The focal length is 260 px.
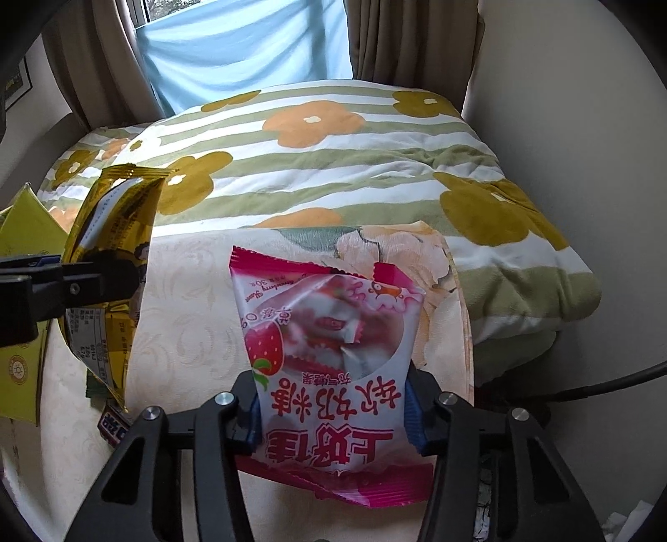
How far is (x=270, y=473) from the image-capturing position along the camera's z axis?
7.8 cm

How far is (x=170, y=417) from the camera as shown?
6.6 centimetres

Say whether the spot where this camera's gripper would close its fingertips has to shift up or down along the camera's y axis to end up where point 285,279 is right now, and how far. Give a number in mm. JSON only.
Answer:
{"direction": "up", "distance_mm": 39}

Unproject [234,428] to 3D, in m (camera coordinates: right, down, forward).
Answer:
(-0.031, 0.045, 0.067)

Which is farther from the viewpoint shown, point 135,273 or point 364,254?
point 364,254

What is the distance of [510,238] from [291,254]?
12.77 inches

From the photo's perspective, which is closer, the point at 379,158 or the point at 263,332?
the point at 263,332

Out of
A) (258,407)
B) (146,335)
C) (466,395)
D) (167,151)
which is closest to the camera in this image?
(258,407)

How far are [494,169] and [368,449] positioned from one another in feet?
2.052

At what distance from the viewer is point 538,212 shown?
0.347 m

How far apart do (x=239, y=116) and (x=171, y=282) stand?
77.0 centimetres

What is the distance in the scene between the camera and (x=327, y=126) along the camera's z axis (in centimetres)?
59.1

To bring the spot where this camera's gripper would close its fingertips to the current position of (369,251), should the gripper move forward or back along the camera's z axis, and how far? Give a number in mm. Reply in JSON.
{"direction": "forward", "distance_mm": 39}

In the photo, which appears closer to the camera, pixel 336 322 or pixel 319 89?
pixel 336 322

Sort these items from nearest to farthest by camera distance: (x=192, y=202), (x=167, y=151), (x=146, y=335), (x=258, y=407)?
(x=258, y=407), (x=146, y=335), (x=192, y=202), (x=167, y=151)

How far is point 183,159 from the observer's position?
22.86 inches

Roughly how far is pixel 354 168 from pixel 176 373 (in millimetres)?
501

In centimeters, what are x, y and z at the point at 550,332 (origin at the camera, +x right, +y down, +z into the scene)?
(35.8, 7.9, 30.5)

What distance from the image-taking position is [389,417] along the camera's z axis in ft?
0.280

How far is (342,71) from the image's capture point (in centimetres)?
90.2

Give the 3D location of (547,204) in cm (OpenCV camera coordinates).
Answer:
(58.2, -21.9, 49.0)

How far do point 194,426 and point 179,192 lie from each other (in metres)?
0.610

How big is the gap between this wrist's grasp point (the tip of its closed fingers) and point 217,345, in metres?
0.074

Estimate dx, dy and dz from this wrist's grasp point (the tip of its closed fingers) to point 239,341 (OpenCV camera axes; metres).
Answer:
(-0.058, -0.003, 0.014)

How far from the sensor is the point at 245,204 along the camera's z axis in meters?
0.465

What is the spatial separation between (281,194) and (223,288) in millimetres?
367

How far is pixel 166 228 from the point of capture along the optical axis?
0.449m
